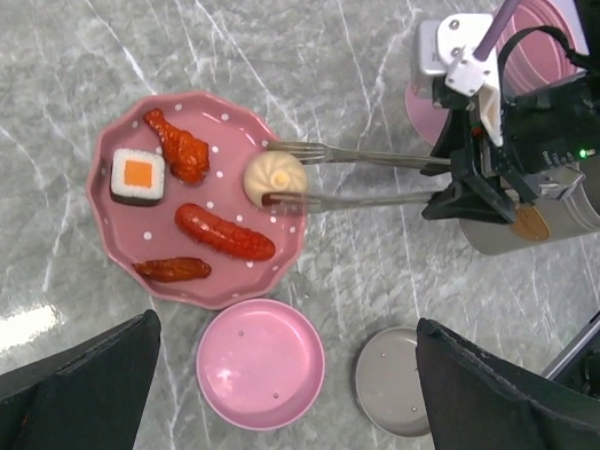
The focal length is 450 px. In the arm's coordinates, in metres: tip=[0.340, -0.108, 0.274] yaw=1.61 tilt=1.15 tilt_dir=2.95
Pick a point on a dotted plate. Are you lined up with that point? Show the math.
Dotted plate: pixel (136, 235)
Where the gripper would land if lowered vertically: (157, 352)
Error right in the image ≈ -0.027 m
Error up in the image ≈ 0.096 m
Image right, in the arm's axes = (cos(yaw), sin(yaw)) = (cos(1.61), sin(1.61)) = (-0.039, 0.999)
Image up, in the arm's axes = (-sin(yaw), cos(yaw)) = (-0.999, -0.039)
Move = error right * image right + error up * image up = -0.027 * (-0.039, 0.999) + 0.096 * (-0.999, -0.039) = (-0.095, -0.031) m
Goal = tip + move = (0.340, -0.108) + (-0.095, -0.031) = (0.245, -0.139) m
Length of the move = sqrt((-0.095)^2 + (-0.031)^2) = 0.100 m
Lined up (within 0.02 m)? 0.100 >= 0.02, so no
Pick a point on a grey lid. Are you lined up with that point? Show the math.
Grey lid: pixel (386, 372)
Where the gripper would land if lowered vertically: (157, 352)
Error right in the image ≈ 0.234 m
Error up in the image ≈ -0.013 m
Image right, in the arm's axes = (cos(yaw), sin(yaw)) = (cos(1.61), sin(1.61)) = (-0.039, 0.999)
Image up, in the arm's axes = (-sin(yaw), cos(yaw)) = (-0.999, -0.039)
Move = error right * image right + error up * image up = 0.234 * (-0.039, 0.999) + (-0.013) * (-0.999, -0.039) = (0.004, 0.234) m
Goal = tip + move = (0.340, -0.108) + (0.004, 0.234) = (0.344, 0.126) m
Length of the move = sqrt(0.004^2 + 0.234^2) = 0.234 m
Lined up (within 0.02 m)? 0.234 >= 0.02, so no
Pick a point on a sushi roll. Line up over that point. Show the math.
Sushi roll: pixel (139, 172)
Where the gripper would land if lowered vertically: (157, 352)
Error right in the image ≈ -0.032 m
Error up in the image ≈ 0.142 m
Image right, in the arm's axes = (cos(yaw), sin(yaw)) = (cos(1.61), sin(1.61)) = (-0.039, 0.999)
Image up, in the arm's axes = (-sin(yaw), cos(yaw)) = (-0.999, -0.039)
Move = error right * image right + error up * image up = -0.032 * (-0.039, 0.999) + 0.142 * (-0.999, -0.039) = (-0.141, -0.038) m
Goal = tip + move = (0.340, -0.108) + (-0.141, -0.038) = (0.199, -0.146) m
Length of the move = sqrt((-0.141)^2 + (-0.038)^2) = 0.146 m
Lined up before moving (within 0.02 m)? 0.146 >= 0.02, so no
